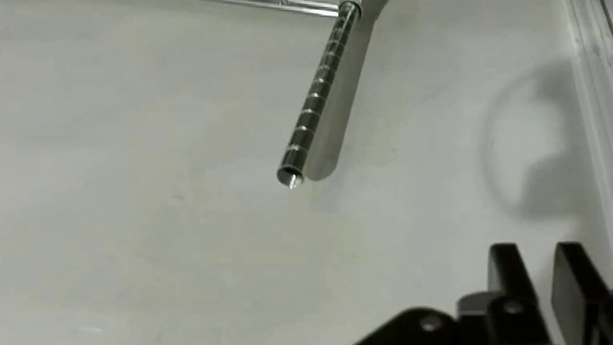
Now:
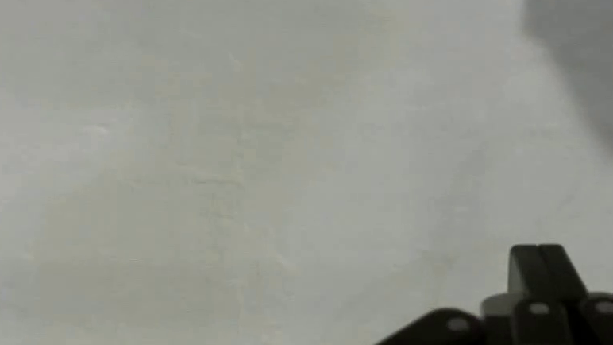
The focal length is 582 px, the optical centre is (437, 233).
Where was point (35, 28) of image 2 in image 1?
[67, 242]
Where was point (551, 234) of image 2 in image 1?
out of view
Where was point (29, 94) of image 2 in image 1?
[46, 295]
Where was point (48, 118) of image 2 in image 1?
[56, 317]
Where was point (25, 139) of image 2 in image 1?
[30, 333]
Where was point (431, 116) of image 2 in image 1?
hidden
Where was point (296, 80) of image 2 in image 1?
[282, 301]
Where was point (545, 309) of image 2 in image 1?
on the gripper
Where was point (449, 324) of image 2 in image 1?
on the gripper
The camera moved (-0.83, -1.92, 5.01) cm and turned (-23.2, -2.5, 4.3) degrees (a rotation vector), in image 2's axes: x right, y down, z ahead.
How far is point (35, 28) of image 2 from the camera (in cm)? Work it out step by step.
Match in image 1: (67, 242)
Lens distortion: small
With the camera's turn undone = (67, 242) rotated by (23.2, 2.5, -4.3) degrees = (71, 27)
Shift in x = 71 − 35 = 36 px
Pixels from centre = 71 − 437 = -366 px
Depth = (focal length × move right − pixels from centre × move ahead) ÷ shift = (582 × (-0.83) − (-366) × 5.01) ÷ 36 = (-483.06 − (-1833.66)) ÷ 36 = 1350.6 ÷ 36 = 37.5 cm
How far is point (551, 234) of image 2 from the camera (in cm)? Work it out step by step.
Match in image 1: out of view, so can't triangulate
Estimated depth ≈ 33.2 cm
